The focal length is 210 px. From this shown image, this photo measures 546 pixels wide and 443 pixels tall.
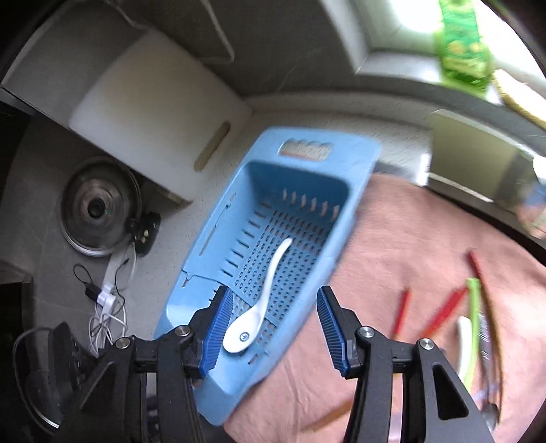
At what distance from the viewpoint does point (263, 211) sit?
333 mm

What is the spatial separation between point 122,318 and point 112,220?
30.1 cm

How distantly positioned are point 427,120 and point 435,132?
4.00 inches

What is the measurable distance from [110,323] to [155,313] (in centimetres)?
36.8

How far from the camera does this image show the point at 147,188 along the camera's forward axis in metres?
0.591

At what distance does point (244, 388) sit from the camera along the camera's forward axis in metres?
0.171

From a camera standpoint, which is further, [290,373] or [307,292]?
[290,373]

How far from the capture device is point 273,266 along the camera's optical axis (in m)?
0.272

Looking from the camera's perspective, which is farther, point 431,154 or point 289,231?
point 289,231

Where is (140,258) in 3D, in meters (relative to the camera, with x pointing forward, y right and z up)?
(0.525, -0.394, -0.063)

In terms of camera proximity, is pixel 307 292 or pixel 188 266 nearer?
pixel 307 292

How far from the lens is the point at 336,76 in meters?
0.264

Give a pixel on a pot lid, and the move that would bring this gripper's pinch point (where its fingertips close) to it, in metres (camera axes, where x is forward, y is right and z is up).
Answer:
(99, 208), offset (0.324, -0.512, 0.119)

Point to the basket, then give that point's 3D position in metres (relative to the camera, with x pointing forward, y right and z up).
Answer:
(218,231), at (0.298, -0.081, 0.007)

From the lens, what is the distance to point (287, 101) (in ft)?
1.225

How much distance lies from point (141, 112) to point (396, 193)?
46.3cm

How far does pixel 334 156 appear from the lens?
214 millimetres

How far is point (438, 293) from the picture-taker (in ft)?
0.514

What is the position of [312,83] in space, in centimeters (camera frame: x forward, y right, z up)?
(30.8, 6.9, 28.1)
